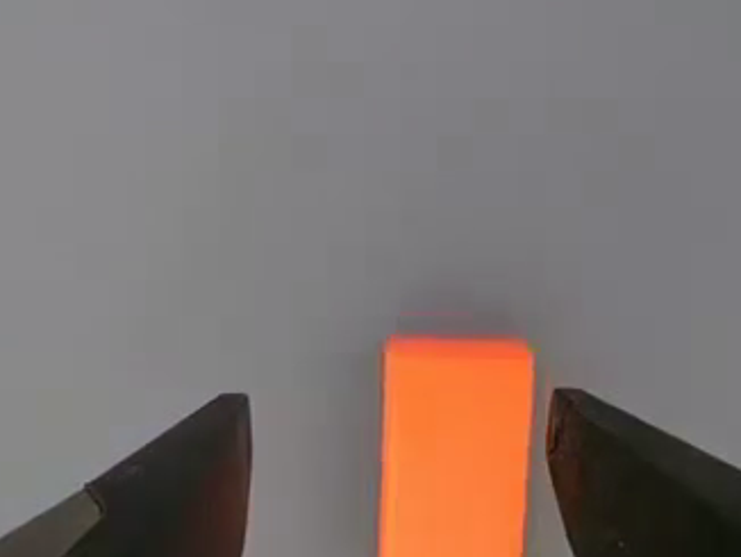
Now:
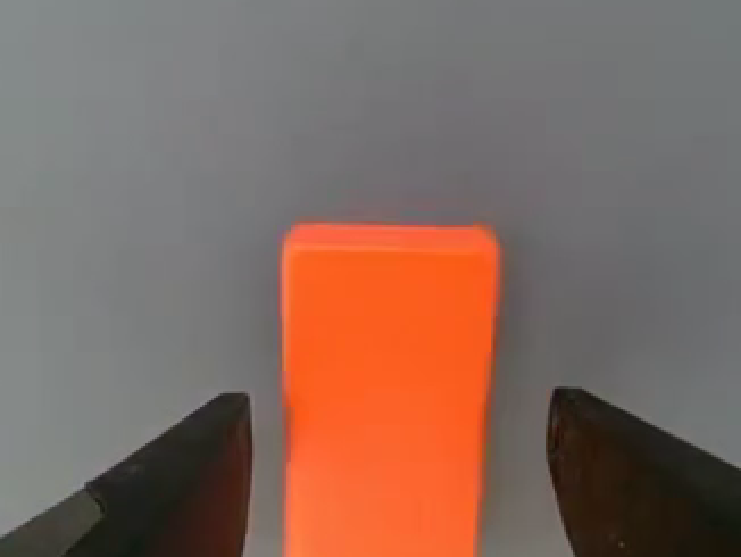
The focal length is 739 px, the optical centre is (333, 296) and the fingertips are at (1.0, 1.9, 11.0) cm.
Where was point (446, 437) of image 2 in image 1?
[504, 488]
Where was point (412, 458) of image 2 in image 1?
[480, 503]
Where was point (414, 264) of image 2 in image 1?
[480, 368]
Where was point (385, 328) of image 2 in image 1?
[459, 410]
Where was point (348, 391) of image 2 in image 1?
[433, 455]
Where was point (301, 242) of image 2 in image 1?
[395, 348]
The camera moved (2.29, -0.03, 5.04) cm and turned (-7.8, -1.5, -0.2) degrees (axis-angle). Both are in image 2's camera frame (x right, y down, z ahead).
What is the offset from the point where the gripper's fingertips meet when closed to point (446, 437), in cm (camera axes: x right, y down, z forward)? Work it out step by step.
Same point in image 1: (504, 488)
Lens distortion: small
Corrected for the turn = (504, 488) rotated by (7.8, 1.5, 0.2) degrees = (519, 385)
Shift in x = 519 - 446 = 73 px
Pixels from centre = 519 - 333 = 186 px
Depth = (focal length * move right - pixels from centre * move ahead) / shift = (739 * 2.29 - 186 * 5.04) / 73 = (1692.31 - 937.44) / 73 = 754.87 / 73 = 10.3 cm
Right of the camera = (x - centre x) * depth / focal length = (446 - 333) * 10.3 / 739 = 1.6 cm
Down from the camera = (y - centre y) * depth / focal length = (437 - 296) * 10.3 / 739 = 2.0 cm
Offset = (right, down, depth) - fingertips = (1.6, 2.0, 10.3) - (1.0, 1.9, 11.0) = (0.6, 0.1, -0.7) cm
Between the fingers? yes
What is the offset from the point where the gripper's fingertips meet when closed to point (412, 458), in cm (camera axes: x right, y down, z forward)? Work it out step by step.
Same point in image 1: (480, 503)
Lens distortion: small
Corrected for the turn = (480, 503) rotated by (7.8, 1.5, 0.2) degrees = (495, 399)
Shift in x = 495 - 412 = 83 px
Pixels from centre = 495 - 333 = 162 px
Depth = (focal length * move right - pixels from centre * move ahead) / shift = (739 * 2.29 - 162 * 5.04) / 83 = (1692.31 - 816.48) / 83 = 875.83 / 83 = 10.6 cm
Right of the camera = (x - centre x) * depth / focal length = (412 - 333) * 10.6 / 739 = 1.1 cm
Down from the camera = (y - centre y) * depth / focal length = (458 - 296) * 10.6 / 739 = 2.3 cm
Offset = (right, down, depth) - fingertips = (1.1, 2.3, 10.6) - (1.0, 1.9, 11.0) = (0.1, 0.4, -0.4) cm
Between the fingers? yes
